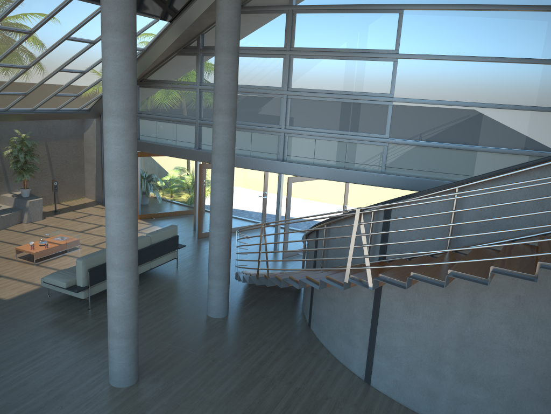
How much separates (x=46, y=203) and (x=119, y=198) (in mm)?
10509

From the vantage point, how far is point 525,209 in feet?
16.3

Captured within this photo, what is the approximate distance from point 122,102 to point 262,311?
15.4ft

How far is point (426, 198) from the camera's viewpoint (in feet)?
13.9

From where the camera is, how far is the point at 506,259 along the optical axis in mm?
3943

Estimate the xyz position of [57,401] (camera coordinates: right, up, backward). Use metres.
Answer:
(-2.68, -2.39, -5.87)

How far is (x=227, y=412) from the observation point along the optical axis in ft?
19.3

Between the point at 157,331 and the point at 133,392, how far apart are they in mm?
1614

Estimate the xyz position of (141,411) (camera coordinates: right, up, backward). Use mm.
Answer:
(-1631, -2480, -5796)

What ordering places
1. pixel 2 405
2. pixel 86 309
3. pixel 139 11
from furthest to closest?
pixel 139 11, pixel 86 309, pixel 2 405

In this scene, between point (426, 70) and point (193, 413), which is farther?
point (426, 70)

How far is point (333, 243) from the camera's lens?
282 inches

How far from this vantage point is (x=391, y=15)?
9964 millimetres

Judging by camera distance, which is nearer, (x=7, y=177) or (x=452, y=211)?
(x=452, y=211)

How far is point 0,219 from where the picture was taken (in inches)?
477

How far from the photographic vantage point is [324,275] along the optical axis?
5701 mm

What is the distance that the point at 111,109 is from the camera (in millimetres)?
5394

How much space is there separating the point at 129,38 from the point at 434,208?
3963mm

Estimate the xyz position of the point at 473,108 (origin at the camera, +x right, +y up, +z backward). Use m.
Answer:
(4.08, 2.02, -9.81)

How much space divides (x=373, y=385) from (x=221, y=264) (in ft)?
10.1

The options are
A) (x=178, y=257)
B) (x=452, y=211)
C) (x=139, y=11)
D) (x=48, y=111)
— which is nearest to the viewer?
(x=452, y=211)

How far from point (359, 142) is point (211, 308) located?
197 inches

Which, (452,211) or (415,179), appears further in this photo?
(415,179)
